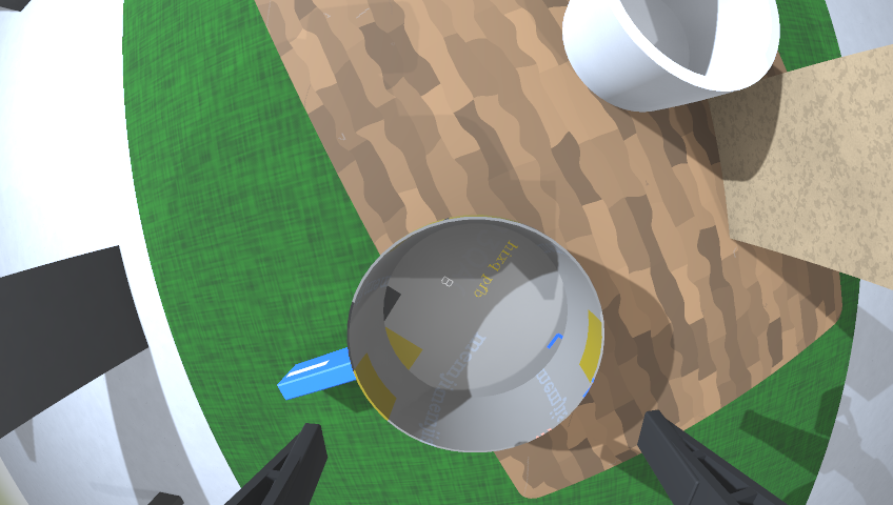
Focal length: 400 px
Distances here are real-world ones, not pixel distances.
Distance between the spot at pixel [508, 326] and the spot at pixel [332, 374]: 9 cm
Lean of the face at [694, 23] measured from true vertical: 3 degrees
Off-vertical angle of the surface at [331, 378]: 90 degrees
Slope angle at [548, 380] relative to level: 76 degrees
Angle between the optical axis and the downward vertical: 11 degrees
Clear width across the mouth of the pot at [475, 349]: 11 cm
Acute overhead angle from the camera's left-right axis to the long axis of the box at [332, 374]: 23 degrees
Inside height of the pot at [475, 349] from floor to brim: 4 cm
